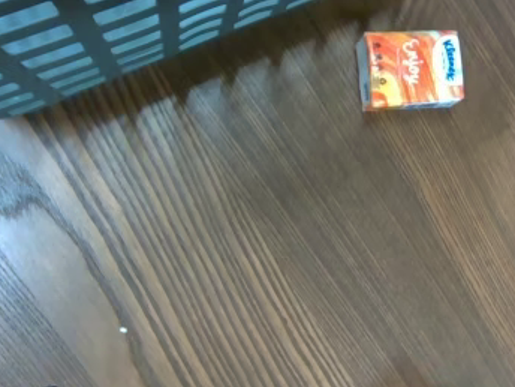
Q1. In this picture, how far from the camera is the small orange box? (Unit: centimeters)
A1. Around 34.6 cm.

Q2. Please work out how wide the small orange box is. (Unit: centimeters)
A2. Around 5.3 cm.

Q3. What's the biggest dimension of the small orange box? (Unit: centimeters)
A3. Around 7.8 cm.

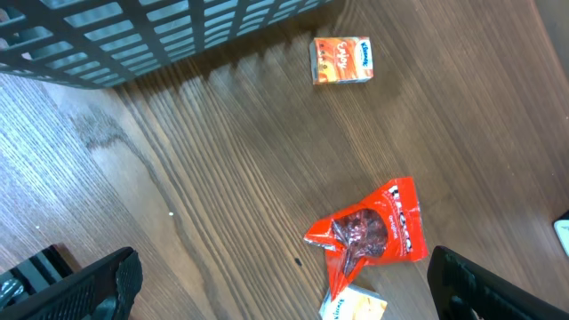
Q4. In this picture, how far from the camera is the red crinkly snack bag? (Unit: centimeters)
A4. Around 34.5 cm.

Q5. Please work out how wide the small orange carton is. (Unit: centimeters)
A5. Around 5.4 cm.

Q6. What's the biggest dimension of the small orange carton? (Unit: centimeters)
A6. Around 7.7 cm.

